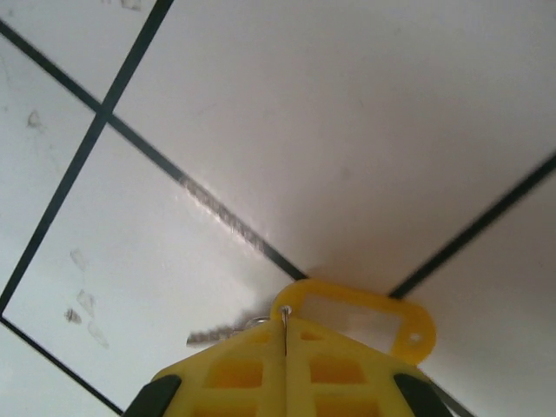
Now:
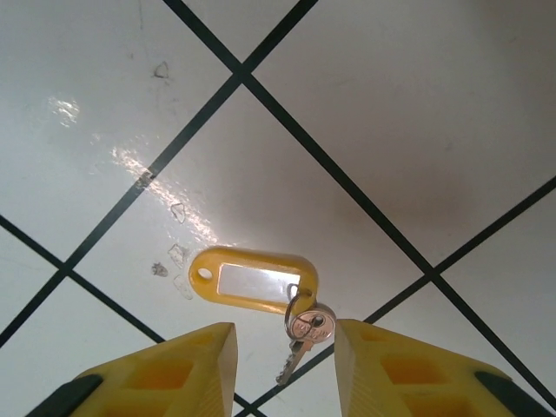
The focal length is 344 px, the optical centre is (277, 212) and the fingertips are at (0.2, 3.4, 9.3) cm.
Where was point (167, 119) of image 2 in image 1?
[48, 166]
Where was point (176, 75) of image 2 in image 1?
[47, 122]
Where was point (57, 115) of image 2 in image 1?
out of view
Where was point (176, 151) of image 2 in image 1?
[63, 198]
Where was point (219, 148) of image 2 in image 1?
[100, 191]
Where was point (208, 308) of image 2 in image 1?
[127, 356]
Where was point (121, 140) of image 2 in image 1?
[15, 193]
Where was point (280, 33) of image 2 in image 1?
[131, 65]
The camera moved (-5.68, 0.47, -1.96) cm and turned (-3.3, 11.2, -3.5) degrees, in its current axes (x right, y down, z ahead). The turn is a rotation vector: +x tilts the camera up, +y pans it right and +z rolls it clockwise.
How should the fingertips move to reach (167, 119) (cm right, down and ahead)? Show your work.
Match in image 1: (48, 166)
Lens distortion: small
Corrected for the turn = (48, 166) rotated by (3.3, -11.2, 3.5) degrees = (-64, 117)
Disparity in x = -64 − 167 = -231 px
Pixels from centre = -64 − 277 = -341 px
Depth = (focal length × move right − pixels from centre × move ahead) / disparity = (344 × (-5.68) − (-341) × (-1.96)) / (-231) = (-1953.92 − 668.36) / (-231) = -2622.28 / (-231) = 11.4 cm
Right of the camera = (x − centre x) × depth / focal length = (167 − 277) × 11.4 / 344 = -3.6 cm
Down from the camera = (y − centre y) × depth / focal length = (119 − 212) × 11.4 / 344 = -3.1 cm
From the fingertips = (right, down, depth) − fingertips = (-3.6, -3.1, 11.4) − (0.2, 3.4, 9.3) = (-3.8, -6.5, 2.1) cm
Would closing now pinch that exact spot? no
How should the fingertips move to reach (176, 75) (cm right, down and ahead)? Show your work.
Match in image 1: (47, 122)
Lens distortion: small
Corrected for the turn = (47, 122) rotated by (3.3, -11.2, 3.5) degrees = (-65, 63)
Disparity in x = -65 − 176 = -241 px
Pixels from centre = -65 − 277 = -342 px
Depth = (focal length × move right − pixels from centre × move ahead) / disparity = (344 × (-5.68) − (-342) × (-1.96)) / (-241) = (-1953.92 − 670.32) / (-241) = -2624.24 / (-241) = 10.9 cm
Right of the camera = (x − centre x) × depth / focal length = (176 − 277) × 10.9 / 344 = -3.2 cm
Down from the camera = (y − centre y) × depth / focal length = (75 − 212) × 10.9 / 344 = -4.3 cm
From the fingertips = (right, down, depth) − fingertips = (-3.2, -4.3, 10.9) − (0.2, 3.4, 9.3) = (-3.4, -7.7, 1.6) cm
Would closing now pinch that exact spot? no
